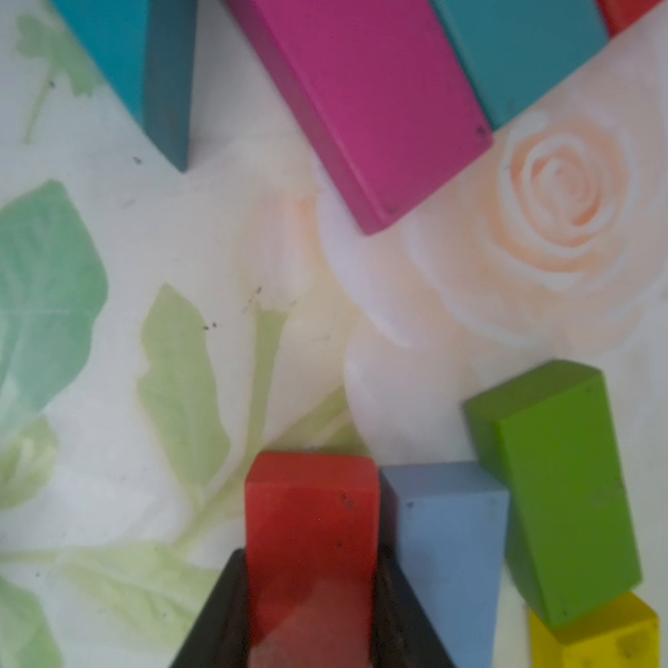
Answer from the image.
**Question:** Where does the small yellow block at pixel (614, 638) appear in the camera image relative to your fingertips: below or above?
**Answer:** below

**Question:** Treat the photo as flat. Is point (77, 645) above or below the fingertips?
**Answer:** below

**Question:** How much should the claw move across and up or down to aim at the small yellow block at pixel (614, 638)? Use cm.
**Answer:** 8.4 to the right / 2.6 down

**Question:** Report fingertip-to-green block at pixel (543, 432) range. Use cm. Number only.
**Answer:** 6.6

